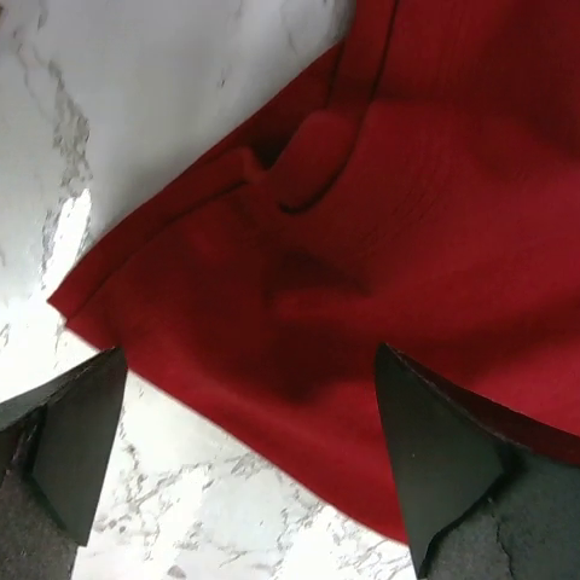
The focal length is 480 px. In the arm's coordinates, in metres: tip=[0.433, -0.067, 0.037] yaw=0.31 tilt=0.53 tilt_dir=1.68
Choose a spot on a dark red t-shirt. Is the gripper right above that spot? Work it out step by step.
Dark red t-shirt: pixel (458, 218)
Spot straight below the gripper: (236, 325)
Offset right in the picture ≈ 0.070 m
Offset up in the picture ≈ 0.038 m
Picture right, in the arm's axes = (cos(yaw), sin(yaw)) = (cos(0.31), sin(0.31)) = (0.952, 0.305)
Picture up, in the arm's axes = (-sin(yaw), cos(yaw)) = (-0.305, 0.952)
Move = offset right × picture right + offset up × picture up = 0.070 × (0.952, 0.305) + 0.038 × (-0.305, 0.952) = (0.055, 0.058) m
Target = tip + move = (0.433, -0.067) + (0.055, 0.058) = (0.488, -0.009) m
Distance to move = √(0.055² + 0.058²) = 0.080 m
Lined up (within 0.02 m)? 0.080 ≥ 0.02, so no
